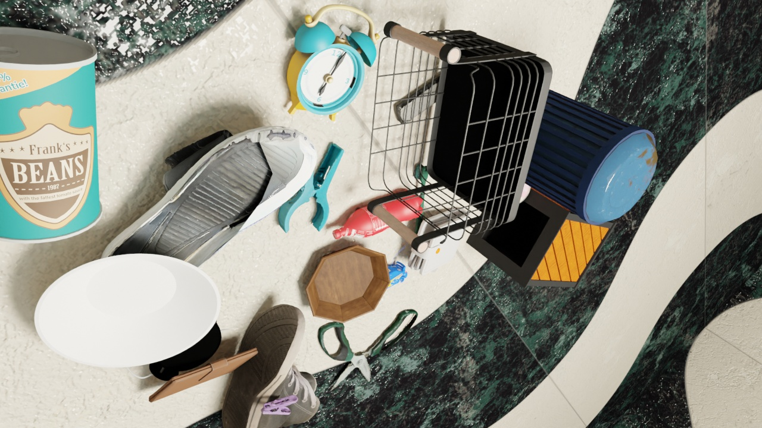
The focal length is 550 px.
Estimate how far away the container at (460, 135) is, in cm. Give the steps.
Edge pixels: (418, 33), (418, 251)
Physical span across the line of sight ≈ 25.8 cm
Span in pixels = 251 - 33 = 218 px
Depth = focal length · physical span / span in pixels = 550 · 25.8 / 218 = 65.1 cm
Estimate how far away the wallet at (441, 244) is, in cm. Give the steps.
Edge pixels: (457, 209), (421, 274)
Physical span across the line of sight ≈ 11.9 cm
Span in pixels = √((457 - 421)² + (274 - 209)²) = 74 px
Depth = focal length · physical span / span in pixels = 550 · 11.9 / 74 = 88.4 cm
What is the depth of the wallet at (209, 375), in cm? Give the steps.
Edge pixels: (150, 395), (256, 354)
Physical span across the line of sight ≈ 14.6 cm
Span in pixels = √((256 - 150)² + (395 - 354)²) = 114 px
Depth = focal length · physical span / span in pixels = 550 · 14.6 / 114 = 70.4 cm
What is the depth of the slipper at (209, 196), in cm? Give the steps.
Edge pixels: (104, 257), (283, 127)
Physical span across the line of sight ≈ 23.8 cm
Span in pixels = √((283 - 104)² + (257 - 127)²) = 221 px
Depth = focal length · physical span / span in pixels = 550 · 23.8 / 221 = 59.2 cm
